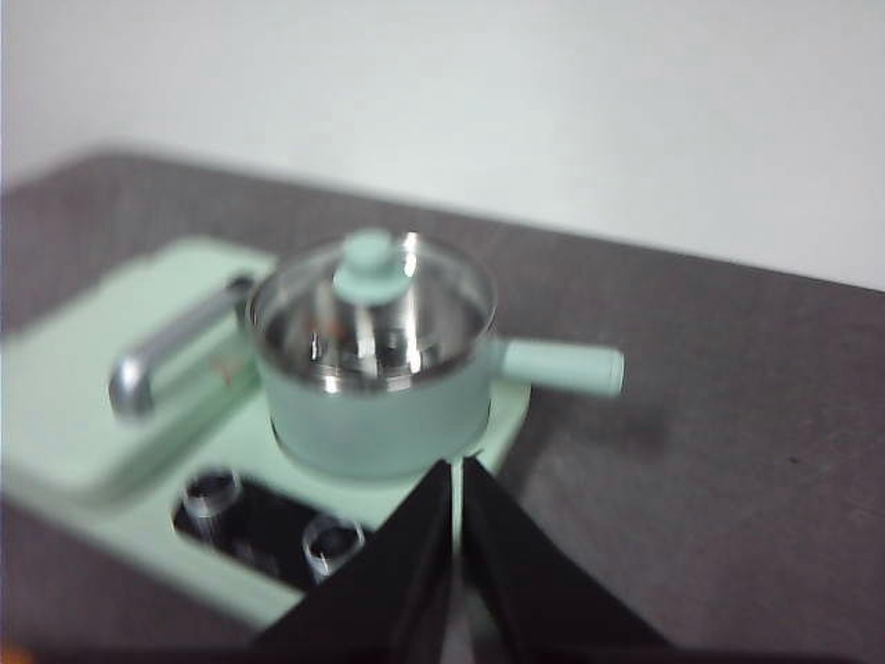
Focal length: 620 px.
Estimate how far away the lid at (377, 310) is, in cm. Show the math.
Actual span ≈ 15.1 cm
Endpoints: (262, 356), (481, 270)
Apparent span = √((481 - 262)² + (356 - 270)²) = 235 px
Distance = focal length × actual span / apparent span = 620 × 15.1 / 235 = 39.8 cm
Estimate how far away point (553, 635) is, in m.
0.068
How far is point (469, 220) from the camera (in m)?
0.798
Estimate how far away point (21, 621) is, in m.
0.377
